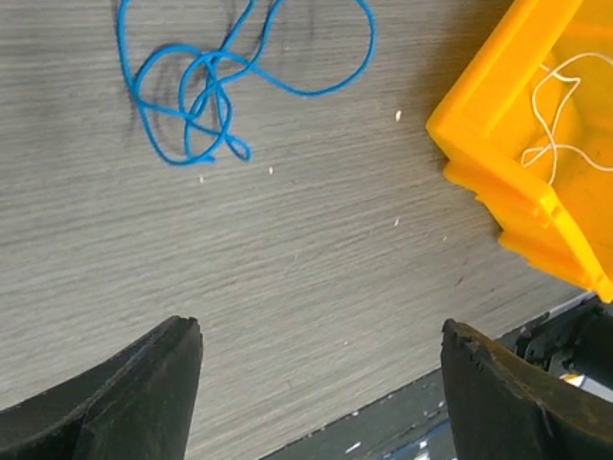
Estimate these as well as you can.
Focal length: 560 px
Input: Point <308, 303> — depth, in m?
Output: Estimated at 0.301 meters.
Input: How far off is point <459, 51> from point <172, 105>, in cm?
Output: Around 16.6 centimeters.
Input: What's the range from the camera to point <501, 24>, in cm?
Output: The depth is 27.8 centimeters.
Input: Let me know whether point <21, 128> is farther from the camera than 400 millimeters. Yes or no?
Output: no
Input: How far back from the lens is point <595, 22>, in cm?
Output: It's about 29.7 centimeters away.
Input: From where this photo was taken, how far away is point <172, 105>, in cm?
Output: Looks like 22.3 centimeters.
